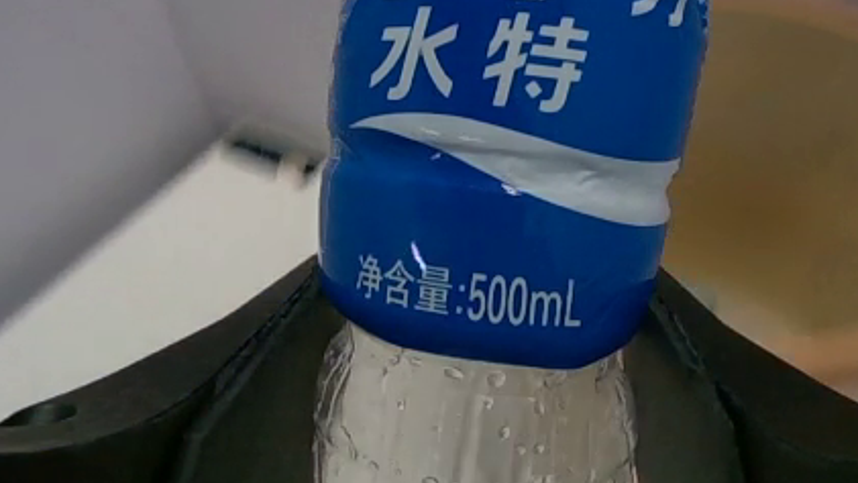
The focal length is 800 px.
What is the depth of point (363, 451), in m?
0.12
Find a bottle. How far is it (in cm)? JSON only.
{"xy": [524, 11], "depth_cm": 10.2}
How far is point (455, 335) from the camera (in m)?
0.10
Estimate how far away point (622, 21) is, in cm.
10.5
